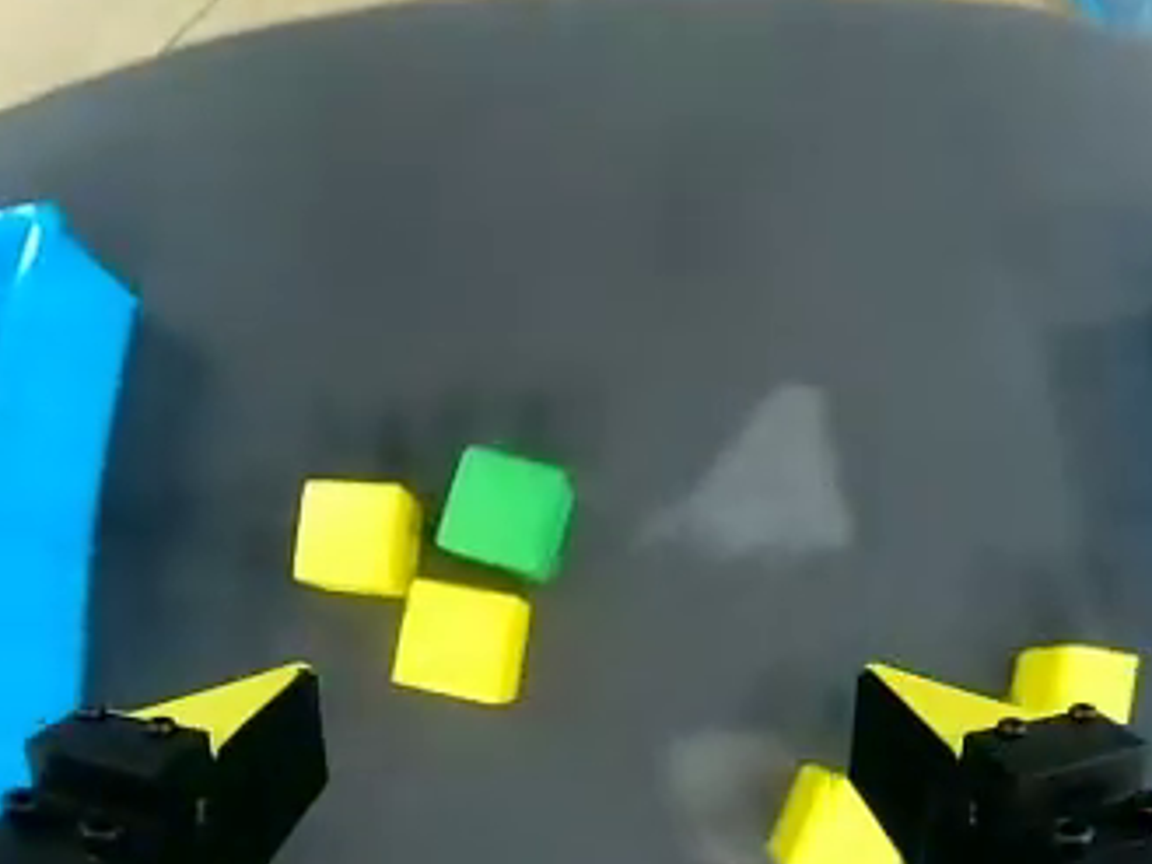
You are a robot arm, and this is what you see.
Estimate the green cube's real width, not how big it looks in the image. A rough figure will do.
0.03 m
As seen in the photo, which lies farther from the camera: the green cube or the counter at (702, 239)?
the counter
